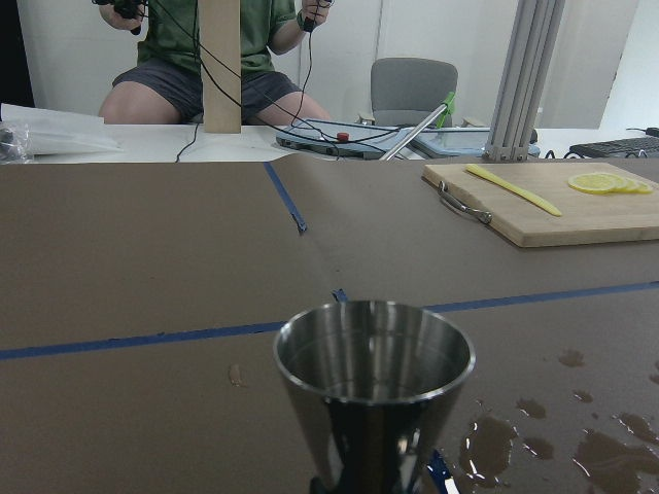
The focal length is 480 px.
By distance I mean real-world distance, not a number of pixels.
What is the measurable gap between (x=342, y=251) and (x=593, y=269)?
0.243 m

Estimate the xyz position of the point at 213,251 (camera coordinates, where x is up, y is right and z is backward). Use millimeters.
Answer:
(-2, -106, -437)

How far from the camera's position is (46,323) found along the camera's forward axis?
12.87 inches

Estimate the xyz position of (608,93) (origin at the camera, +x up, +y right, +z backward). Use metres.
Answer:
(0.777, 1.378, -2.365)

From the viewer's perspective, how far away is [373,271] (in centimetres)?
42.5

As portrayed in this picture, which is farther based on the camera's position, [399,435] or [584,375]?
[584,375]

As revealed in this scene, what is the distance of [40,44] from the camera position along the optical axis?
2116 mm

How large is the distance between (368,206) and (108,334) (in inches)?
12.99

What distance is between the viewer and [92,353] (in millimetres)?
303

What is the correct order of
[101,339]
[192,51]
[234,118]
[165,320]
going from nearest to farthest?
[101,339], [165,320], [234,118], [192,51]

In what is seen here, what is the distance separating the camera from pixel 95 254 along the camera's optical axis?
41.6 centimetres

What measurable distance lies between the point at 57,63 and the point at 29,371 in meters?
2.349

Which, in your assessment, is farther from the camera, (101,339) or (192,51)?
(192,51)

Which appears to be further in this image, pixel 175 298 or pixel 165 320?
pixel 175 298

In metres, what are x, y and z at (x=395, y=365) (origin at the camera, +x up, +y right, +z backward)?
(-0.046, 0.026, -0.190)

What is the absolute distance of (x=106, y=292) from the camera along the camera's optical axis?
14.38 inches

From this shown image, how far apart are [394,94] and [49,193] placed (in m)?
2.076

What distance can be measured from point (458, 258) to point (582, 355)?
0.149 metres

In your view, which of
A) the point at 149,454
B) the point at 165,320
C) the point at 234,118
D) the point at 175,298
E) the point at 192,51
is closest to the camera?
the point at 149,454

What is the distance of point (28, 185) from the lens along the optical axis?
1.799ft

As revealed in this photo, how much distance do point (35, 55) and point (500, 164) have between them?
2244mm

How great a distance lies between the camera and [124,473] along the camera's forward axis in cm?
22.9

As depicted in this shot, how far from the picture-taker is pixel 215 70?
3.870ft
